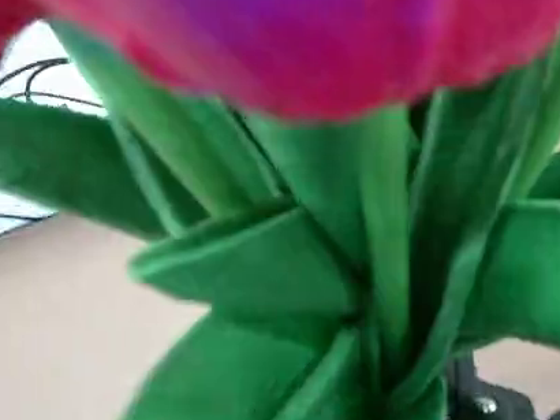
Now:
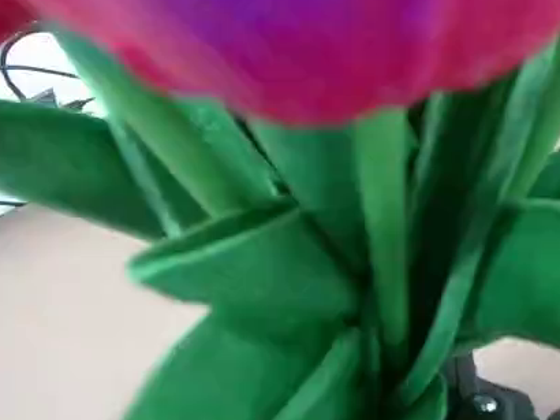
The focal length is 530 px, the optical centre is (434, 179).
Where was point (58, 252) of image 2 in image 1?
[74, 268]
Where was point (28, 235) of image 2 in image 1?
[43, 250]
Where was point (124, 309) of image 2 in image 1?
[140, 327]
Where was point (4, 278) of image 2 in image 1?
[22, 290]
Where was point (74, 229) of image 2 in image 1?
[89, 246]
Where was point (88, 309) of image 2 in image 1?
[105, 325]
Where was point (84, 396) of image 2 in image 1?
[103, 406]
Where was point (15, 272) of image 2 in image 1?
[32, 285]
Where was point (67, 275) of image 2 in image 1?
[84, 291]
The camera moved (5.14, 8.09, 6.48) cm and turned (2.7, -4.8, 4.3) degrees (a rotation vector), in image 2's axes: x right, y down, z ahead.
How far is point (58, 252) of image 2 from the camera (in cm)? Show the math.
Match in image 1: (74, 268)
Lens distortion: small
Corrected for the turn = (74, 268) rotated by (-2.7, 4.8, -4.3) degrees = (140, 313)
Disparity in x = 140 - 58 = 82 px
Pixels from centre = 140 - 434 = -294 px
Depth = (focal length * move right - pixels from centre * move ahead) / disparity = (530 * 5.14 - (-294) * 6.48) / 82 = (2724.2 - (-1905.12)) / 82 = 4629.32 / 82 = 56.5 cm
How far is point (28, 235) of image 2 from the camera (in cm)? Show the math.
Match in image 1: (43, 250)
Lens distortion: too large to triangulate
Depth by eye: about 56.9 cm
